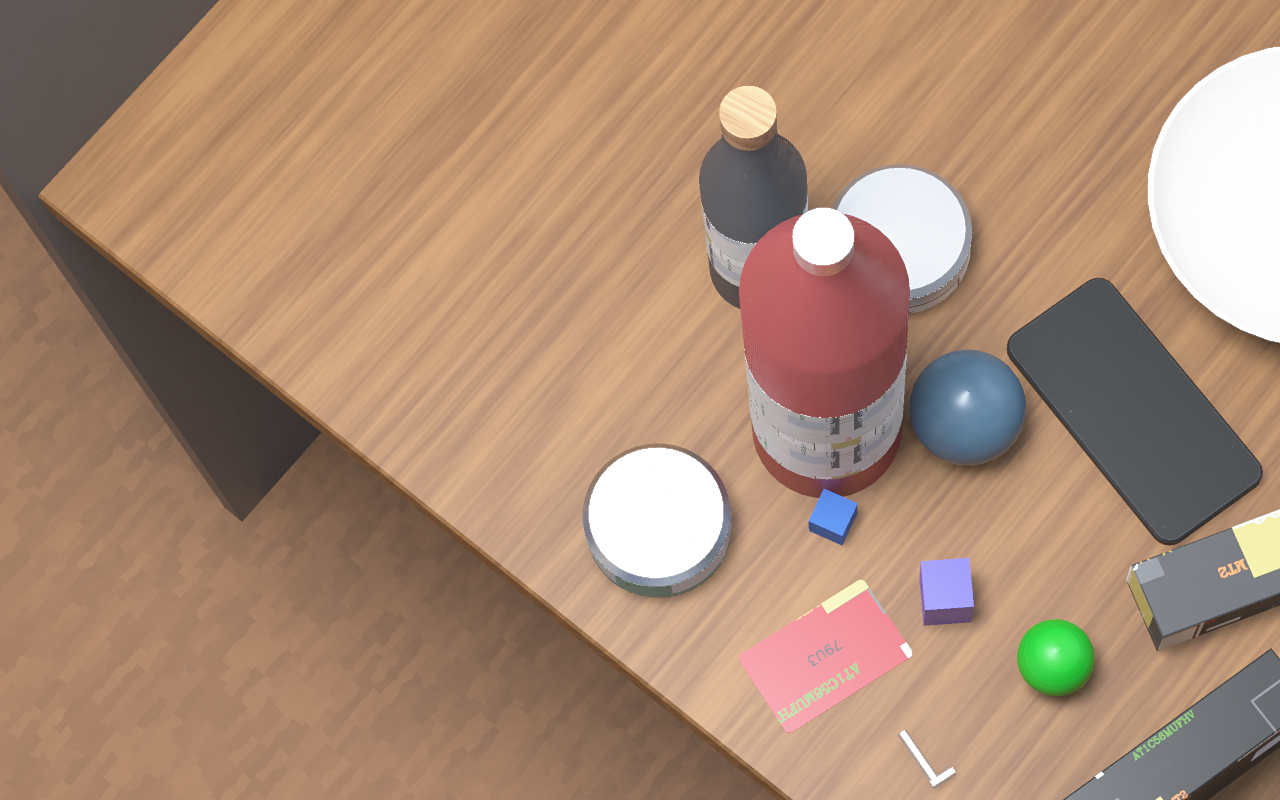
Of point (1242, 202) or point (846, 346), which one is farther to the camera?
point (1242, 202)

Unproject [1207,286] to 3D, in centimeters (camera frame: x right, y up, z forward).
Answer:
(33.0, 6.6, 179.5)

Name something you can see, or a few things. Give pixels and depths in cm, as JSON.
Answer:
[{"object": "bottle", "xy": [747, 185], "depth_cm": 167.6}]

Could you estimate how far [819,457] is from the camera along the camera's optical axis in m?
1.72

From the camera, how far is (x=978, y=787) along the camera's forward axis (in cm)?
174.0

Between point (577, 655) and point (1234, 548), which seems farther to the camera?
point (577, 655)

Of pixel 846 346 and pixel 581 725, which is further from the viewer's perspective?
pixel 581 725

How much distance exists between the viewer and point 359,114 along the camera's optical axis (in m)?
1.89

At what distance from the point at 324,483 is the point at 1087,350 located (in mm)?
928

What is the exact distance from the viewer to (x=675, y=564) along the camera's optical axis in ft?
5.76

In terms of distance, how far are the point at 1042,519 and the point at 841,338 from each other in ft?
0.91

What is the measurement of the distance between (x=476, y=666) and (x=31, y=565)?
1.258ft

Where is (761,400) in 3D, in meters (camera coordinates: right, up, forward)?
(0.066, 0.000, 1.678)

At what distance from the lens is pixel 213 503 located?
256.7 cm

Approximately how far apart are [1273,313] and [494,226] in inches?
18.29

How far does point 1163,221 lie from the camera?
1.79 m

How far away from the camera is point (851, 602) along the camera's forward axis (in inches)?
69.93

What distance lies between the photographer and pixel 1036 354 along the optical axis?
1808 mm
